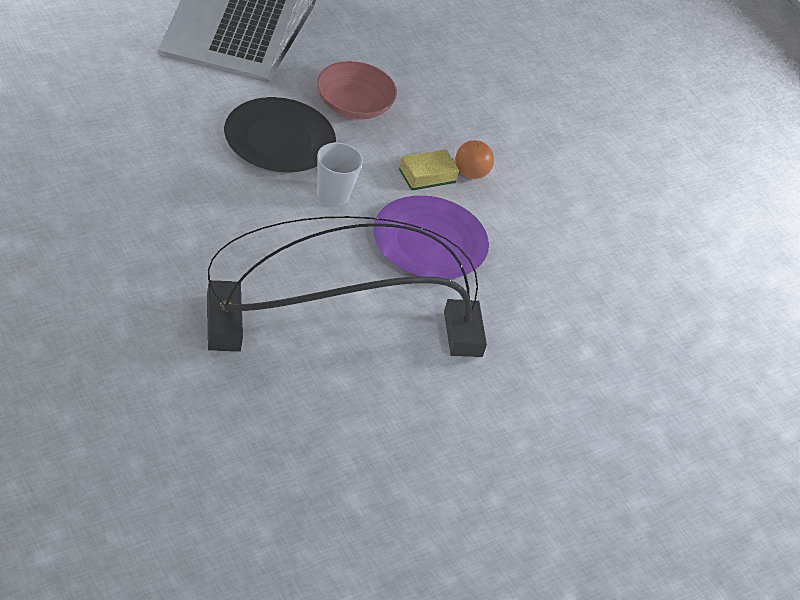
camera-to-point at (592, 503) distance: 2.78 m
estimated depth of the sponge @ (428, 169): 3.23 m
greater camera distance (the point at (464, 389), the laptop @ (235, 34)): the laptop @ (235, 34)
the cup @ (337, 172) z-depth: 3.08 m
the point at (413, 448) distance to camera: 2.79 m
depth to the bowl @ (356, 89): 3.40 m
